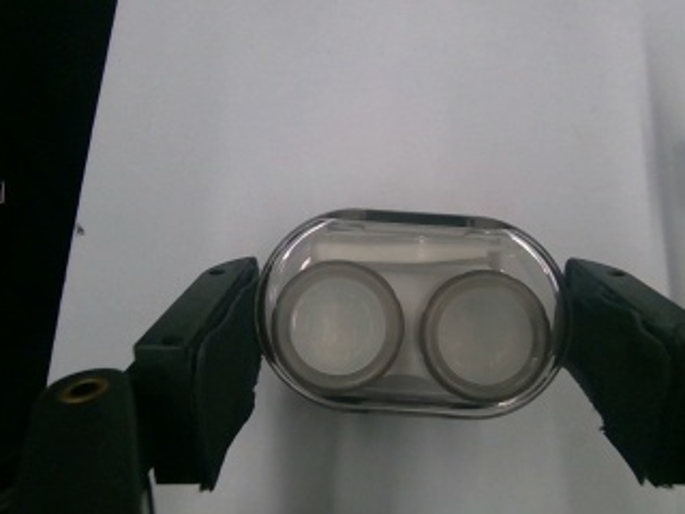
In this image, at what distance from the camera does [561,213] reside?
0.136 metres

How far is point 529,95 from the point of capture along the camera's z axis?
0.145 m

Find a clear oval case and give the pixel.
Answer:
(409,313)

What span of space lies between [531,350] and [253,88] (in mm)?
111

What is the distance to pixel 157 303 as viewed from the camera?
130 mm

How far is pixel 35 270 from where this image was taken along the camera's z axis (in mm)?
178

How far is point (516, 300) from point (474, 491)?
0.215 feet

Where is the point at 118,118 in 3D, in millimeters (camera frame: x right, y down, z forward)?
(-66, -41, 142)

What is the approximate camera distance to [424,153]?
0.140 meters

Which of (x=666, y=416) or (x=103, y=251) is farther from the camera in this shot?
(x=103, y=251)

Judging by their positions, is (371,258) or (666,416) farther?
(371,258)

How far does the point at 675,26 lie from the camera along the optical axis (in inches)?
5.95

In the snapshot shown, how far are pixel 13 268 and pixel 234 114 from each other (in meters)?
0.104

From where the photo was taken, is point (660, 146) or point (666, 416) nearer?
point (666, 416)

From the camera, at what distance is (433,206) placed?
0.137 meters

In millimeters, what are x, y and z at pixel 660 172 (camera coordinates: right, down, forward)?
(100, -27, 140)

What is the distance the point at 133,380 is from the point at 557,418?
10.8cm

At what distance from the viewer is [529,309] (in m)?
0.083
